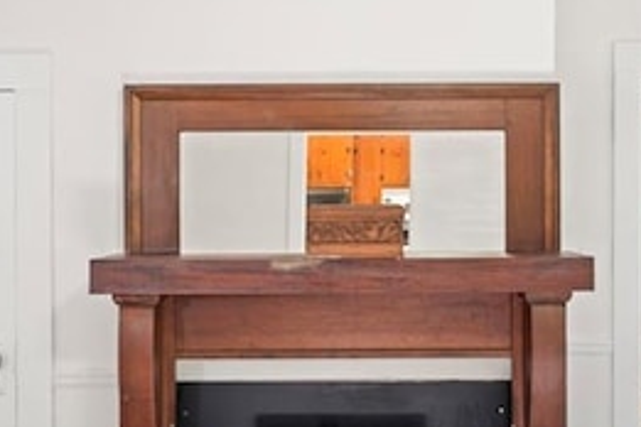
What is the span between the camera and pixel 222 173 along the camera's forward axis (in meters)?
2.96

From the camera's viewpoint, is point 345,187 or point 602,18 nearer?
point 345,187

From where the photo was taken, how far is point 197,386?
9.57 ft

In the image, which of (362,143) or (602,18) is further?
(602,18)

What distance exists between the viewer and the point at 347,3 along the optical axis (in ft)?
10.1

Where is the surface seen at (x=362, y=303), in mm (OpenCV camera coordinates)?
(129, 275, 2905)

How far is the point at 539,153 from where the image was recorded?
2910 millimetres

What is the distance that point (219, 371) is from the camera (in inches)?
115

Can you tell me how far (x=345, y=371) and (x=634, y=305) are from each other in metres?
1.33

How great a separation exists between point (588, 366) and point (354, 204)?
1311mm

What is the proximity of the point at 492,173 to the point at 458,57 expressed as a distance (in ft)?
1.30

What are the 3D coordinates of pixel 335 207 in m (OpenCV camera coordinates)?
(0.05, -0.02, 2.93)

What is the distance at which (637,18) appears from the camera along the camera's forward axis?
3706 mm

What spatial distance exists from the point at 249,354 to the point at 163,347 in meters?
0.26

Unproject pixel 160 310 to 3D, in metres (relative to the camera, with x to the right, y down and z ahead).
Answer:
(-0.47, 0.29, 2.85)

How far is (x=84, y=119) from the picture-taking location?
3.09 metres

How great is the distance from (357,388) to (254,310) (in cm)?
40

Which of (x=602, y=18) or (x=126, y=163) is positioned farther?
(x=602, y=18)

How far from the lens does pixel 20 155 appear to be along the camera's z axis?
3075 millimetres

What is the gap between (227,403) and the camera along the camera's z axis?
9.56 ft

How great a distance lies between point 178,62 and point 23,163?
0.58 meters
